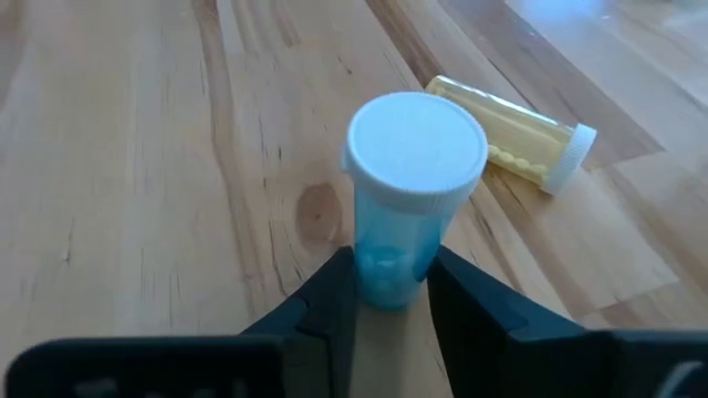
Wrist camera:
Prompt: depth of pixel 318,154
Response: ~0.150 meters

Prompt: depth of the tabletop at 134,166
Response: ~0.142 meters

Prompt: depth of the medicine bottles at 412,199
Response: ~0.061 meters

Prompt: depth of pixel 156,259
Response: ~0.119 meters

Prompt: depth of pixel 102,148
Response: ~0.146 meters

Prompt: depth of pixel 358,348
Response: ~0.105 meters

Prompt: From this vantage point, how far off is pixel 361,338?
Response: ~0.107 meters

